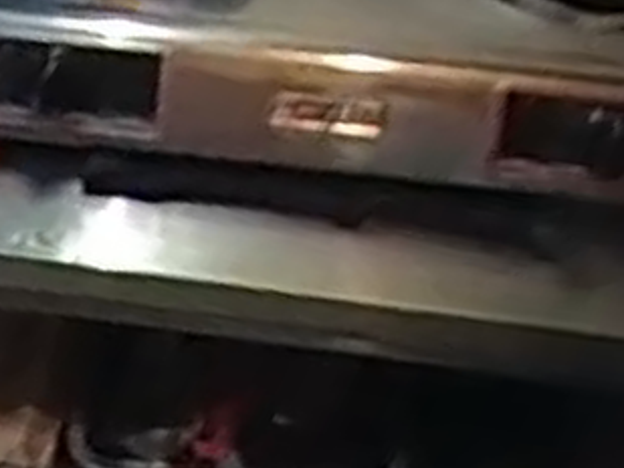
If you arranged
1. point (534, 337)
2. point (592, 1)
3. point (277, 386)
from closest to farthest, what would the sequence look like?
point (534, 337)
point (592, 1)
point (277, 386)

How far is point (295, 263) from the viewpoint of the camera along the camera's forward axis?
1.146 meters

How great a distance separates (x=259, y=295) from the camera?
113.9 centimetres

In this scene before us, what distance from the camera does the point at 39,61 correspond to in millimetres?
1195

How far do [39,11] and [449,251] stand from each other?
34.4 cm

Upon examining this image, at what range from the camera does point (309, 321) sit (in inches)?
45.40

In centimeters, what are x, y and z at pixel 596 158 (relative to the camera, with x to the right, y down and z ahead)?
(19.9, -5.4, 116.4)

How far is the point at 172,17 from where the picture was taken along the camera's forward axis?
1170mm

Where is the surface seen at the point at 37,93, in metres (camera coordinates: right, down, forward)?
(-0.198, -0.101, 1.154)

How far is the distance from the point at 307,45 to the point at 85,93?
0.167 metres

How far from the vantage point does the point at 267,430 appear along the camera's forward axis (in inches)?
53.13

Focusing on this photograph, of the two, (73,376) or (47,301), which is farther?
(73,376)

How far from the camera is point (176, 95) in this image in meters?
1.236

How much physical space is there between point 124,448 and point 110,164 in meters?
0.247

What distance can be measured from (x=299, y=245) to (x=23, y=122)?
0.222 meters

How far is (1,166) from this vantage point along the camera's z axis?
3.854ft

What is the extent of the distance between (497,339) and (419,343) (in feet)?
0.178

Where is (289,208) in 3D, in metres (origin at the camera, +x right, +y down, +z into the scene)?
(-0.016, -0.018, 1.163)

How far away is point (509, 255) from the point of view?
1.180 meters

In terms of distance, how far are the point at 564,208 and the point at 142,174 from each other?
0.301 metres

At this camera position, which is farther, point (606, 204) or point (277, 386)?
point (277, 386)

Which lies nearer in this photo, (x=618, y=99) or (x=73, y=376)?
(x=618, y=99)

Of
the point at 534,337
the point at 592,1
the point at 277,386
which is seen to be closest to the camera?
the point at 534,337
